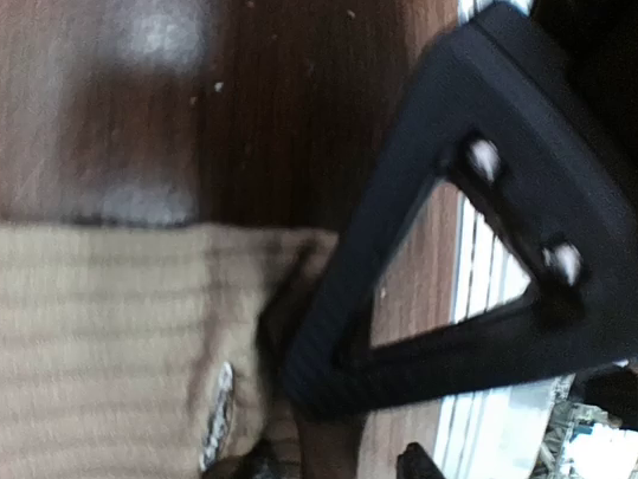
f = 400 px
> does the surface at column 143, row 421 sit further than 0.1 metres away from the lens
no
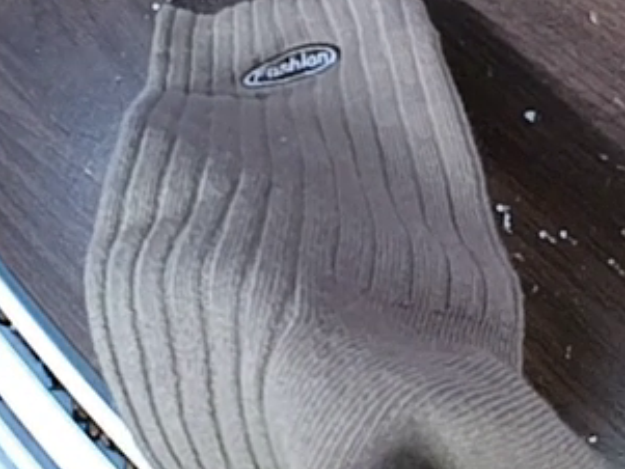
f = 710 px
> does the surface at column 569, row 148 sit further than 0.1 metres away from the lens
yes
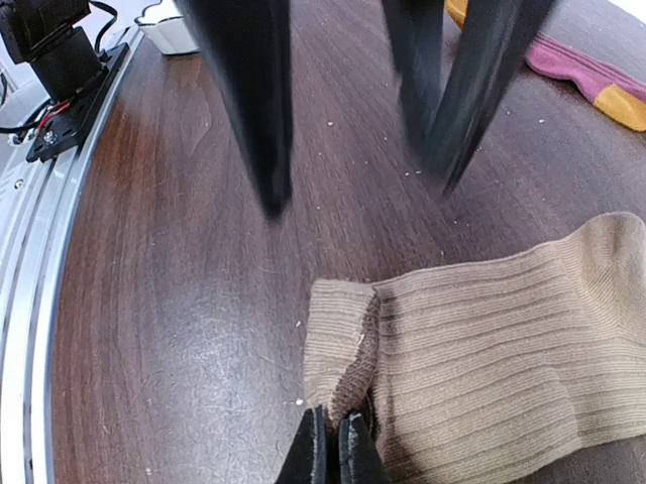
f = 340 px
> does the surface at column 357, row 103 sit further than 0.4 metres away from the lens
no
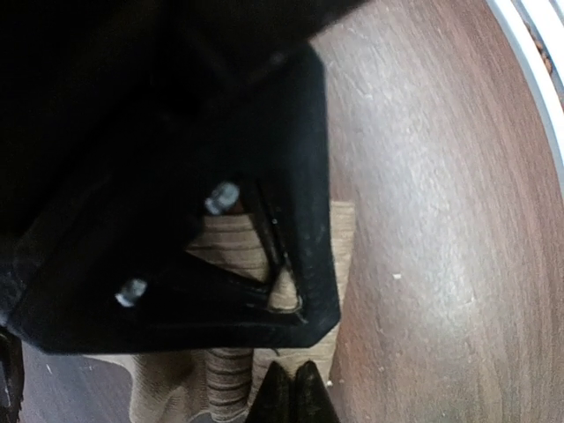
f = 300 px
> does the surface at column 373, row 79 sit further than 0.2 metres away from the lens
no
